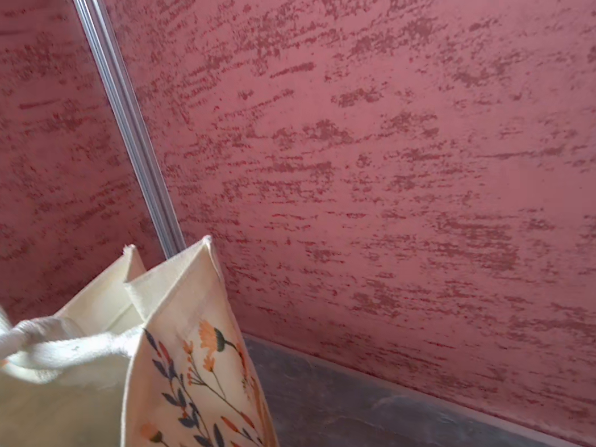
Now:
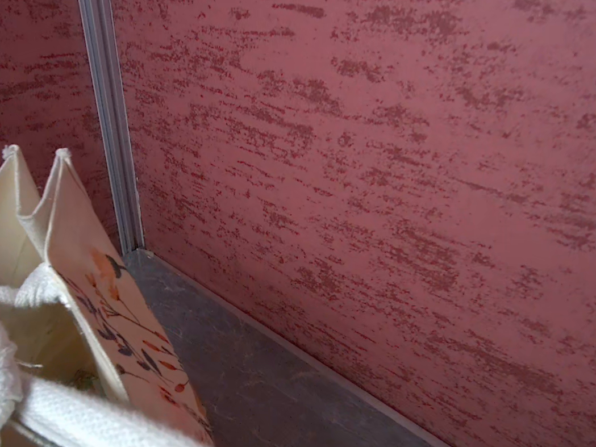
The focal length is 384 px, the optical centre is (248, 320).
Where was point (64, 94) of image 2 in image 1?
[122, 209]
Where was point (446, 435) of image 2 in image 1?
[570, 432]
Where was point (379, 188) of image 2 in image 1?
[408, 192]
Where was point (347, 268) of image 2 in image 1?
[400, 280]
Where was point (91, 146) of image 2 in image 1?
[150, 245]
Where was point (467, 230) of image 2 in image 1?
[511, 201]
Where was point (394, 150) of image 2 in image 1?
[411, 152]
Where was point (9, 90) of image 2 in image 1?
[80, 218]
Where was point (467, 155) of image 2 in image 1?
[484, 131]
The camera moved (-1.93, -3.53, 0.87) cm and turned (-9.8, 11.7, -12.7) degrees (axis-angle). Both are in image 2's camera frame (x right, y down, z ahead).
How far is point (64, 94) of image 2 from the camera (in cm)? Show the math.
In image 1: (122, 209)
Lens distortion: small, but non-square pixels can throw off triangulation
Depth by eye ≈ 59.2 cm
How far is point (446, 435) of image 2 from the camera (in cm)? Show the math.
In image 1: (570, 432)
Lens distortion: small, but non-square pixels can throw off triangulation
Depth by eye ≈ 48.6 cm
